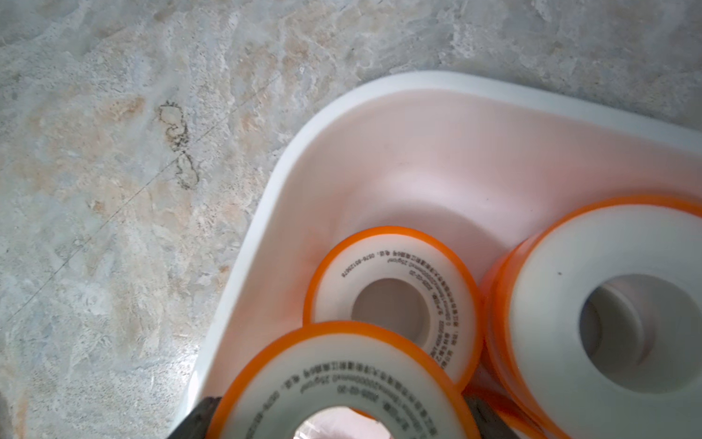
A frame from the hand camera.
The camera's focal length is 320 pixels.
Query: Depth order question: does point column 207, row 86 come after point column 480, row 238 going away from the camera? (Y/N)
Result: Y
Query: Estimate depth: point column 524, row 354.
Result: 9.1 cm
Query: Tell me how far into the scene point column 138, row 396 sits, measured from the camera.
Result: 16.3 cm
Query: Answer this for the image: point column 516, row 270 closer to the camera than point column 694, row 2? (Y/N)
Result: Y
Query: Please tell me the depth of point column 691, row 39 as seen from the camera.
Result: 15.9 cm
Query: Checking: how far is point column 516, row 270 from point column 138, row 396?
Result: 19.3 cm
